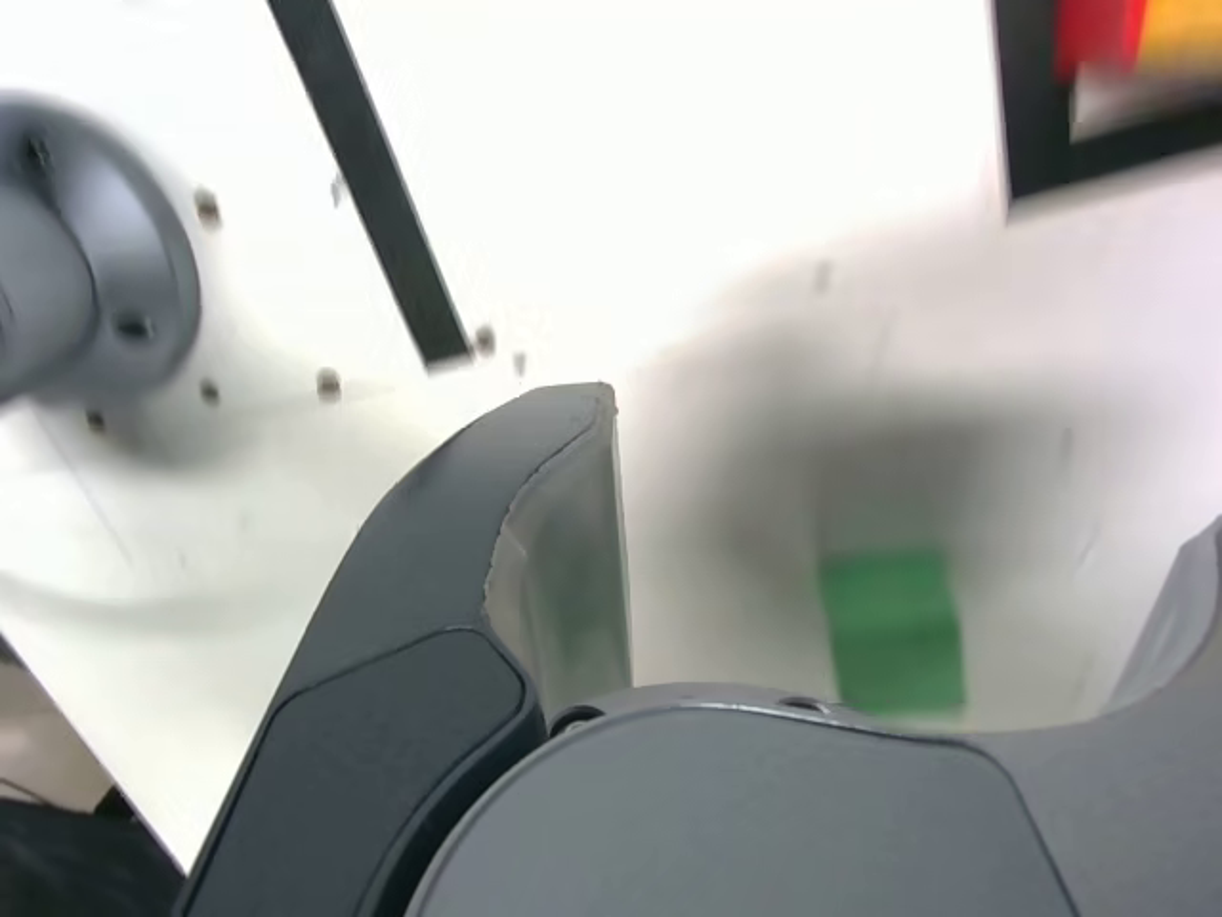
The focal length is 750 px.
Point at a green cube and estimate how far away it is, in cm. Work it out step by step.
Pixel: (890, 631)
Opposite edges: (886, 551), (900, 714)
Apparent size = √((900 - 886)² + (714 - 551)²) = 164 px
Actual size ≈ 5.5 cm
Depth = focal length · actual size / apparent size = 750 · 5.5 / 164 = 25.2 cm
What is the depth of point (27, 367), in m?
0.236
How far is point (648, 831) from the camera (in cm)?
5.3
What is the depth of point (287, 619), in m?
0.331
